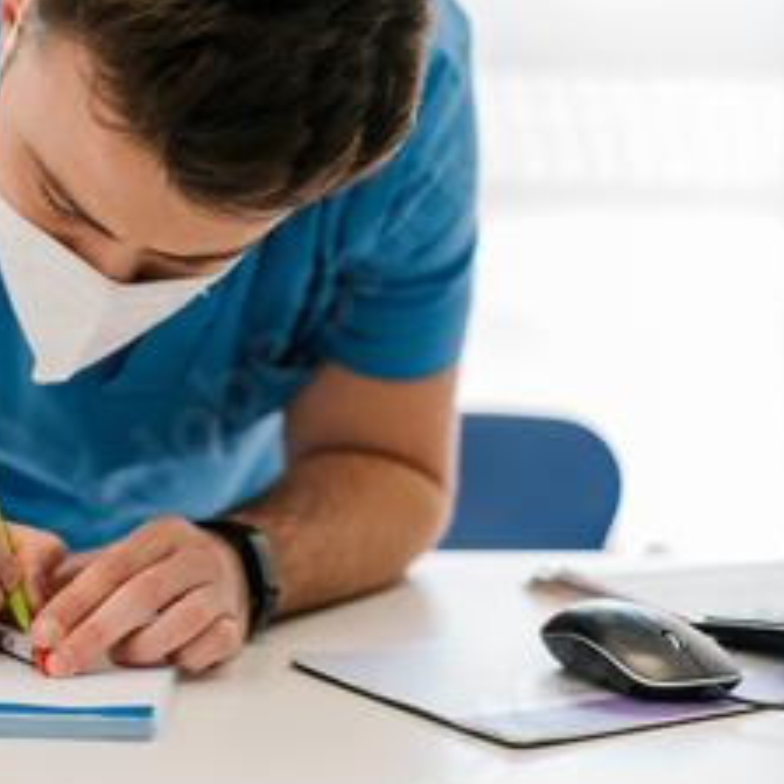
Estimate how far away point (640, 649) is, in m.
0.876
